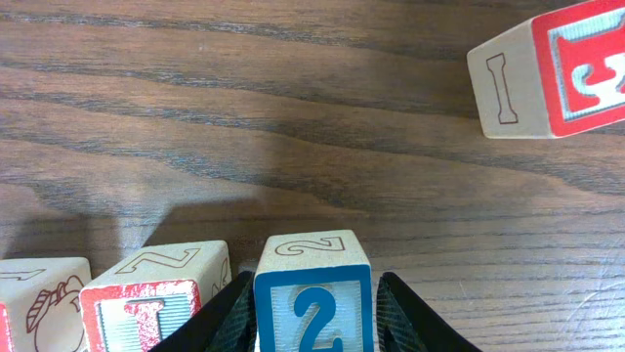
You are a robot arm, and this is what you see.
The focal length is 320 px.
I'm checking: the spot at <86, 206> further than 0.2 meters from the camera?
[A] No
[B] Yes
A
Compute the depth of the spot at <481, 194> in camera coordinates.
[A] 0.210 meters
[B] 0.057 meters
[C] 0.030 meters
[D] 0.110 meters
D
distance from camera to the spot at <196, 103>?
[A] 0.103 meters
[B] 0.067 meters
A
Distance of the spot at <527, 90> from the lens?
[A] 0.114 meters
[B] 0.081 meters
B
I'd like to know the distance between the spot at <86, 206> and the spot at <196, 103>.
[A] 0.051 meters
[B] 0.107 meters
A
